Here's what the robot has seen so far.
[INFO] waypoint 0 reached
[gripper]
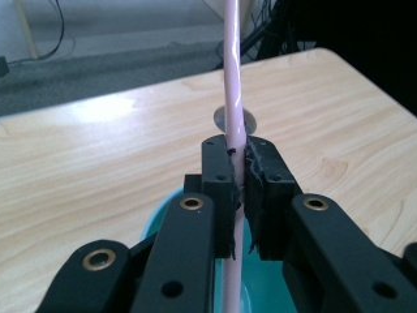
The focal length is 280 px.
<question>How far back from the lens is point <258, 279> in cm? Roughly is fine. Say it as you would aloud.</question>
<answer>Twenty centimetres</answer>
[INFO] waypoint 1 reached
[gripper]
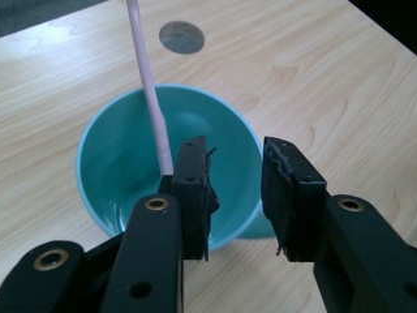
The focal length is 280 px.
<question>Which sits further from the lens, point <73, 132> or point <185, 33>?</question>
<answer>Point <185, 33></answer>
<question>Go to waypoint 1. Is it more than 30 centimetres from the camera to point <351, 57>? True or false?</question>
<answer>True</answer>
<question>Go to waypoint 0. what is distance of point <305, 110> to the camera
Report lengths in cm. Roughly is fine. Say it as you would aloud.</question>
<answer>Thirty-seven centimetres</answer>
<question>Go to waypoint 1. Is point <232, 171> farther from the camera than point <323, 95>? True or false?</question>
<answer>False</answer>
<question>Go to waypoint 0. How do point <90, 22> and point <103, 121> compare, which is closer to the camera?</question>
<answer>Point <103, 121></answer>
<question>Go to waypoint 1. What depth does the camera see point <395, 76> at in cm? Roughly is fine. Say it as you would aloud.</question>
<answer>Thirty-six centimetres</answer>
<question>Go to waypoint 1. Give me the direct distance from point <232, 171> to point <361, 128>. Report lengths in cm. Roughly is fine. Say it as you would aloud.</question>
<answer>Twenty-one centimetres</answer>
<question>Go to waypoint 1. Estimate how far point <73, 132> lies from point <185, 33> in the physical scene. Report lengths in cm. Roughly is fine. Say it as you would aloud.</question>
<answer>Seventeen centimetres</answer>
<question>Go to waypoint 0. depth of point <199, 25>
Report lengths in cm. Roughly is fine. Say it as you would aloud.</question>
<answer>One hundred seventy-eight centimetres</answer>
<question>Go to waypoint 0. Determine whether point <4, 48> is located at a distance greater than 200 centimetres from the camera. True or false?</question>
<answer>False</answer>
